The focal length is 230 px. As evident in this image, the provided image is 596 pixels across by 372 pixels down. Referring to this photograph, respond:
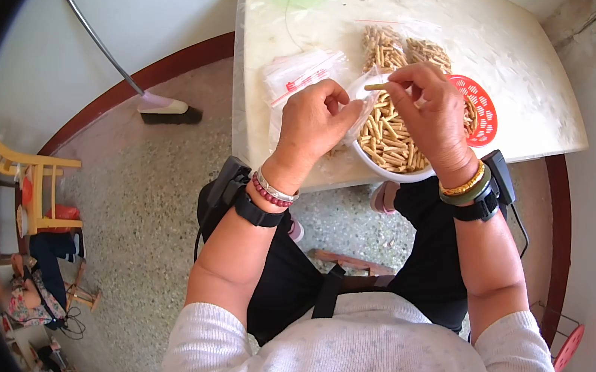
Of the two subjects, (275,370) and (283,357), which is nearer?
(275,370)

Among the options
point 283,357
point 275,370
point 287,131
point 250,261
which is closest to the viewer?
point 275,370

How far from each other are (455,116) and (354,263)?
0.707 metres

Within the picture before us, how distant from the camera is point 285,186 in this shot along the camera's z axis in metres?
0.261

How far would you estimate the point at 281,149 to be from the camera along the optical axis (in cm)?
25.6

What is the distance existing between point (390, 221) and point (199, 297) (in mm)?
747

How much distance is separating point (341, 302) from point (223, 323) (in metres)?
0.201

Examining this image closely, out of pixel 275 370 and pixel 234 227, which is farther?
pixel 234 227

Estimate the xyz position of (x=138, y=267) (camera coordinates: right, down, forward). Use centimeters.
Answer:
(-82.2, 40.2, 91.3)

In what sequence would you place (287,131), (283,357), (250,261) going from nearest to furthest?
(283,357) → (287,131) → (250,261)

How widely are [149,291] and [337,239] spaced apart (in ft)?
3.109

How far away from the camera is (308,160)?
247 mm

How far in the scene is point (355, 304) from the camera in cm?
32.9

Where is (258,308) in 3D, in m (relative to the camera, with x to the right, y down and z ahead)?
(-0.074, 0.216, 0.365)

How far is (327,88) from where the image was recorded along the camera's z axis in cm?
24.9

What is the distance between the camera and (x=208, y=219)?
1.006 ft

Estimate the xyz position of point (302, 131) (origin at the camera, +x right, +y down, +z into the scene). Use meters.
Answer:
(0.005, -0.057, 0.238)

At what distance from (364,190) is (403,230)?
0.731 ft

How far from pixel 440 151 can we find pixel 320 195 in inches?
26.27

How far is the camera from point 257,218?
0.876 ft

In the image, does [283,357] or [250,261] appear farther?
[250,261]

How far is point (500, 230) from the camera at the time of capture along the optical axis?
193mm

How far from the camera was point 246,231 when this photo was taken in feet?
0.893
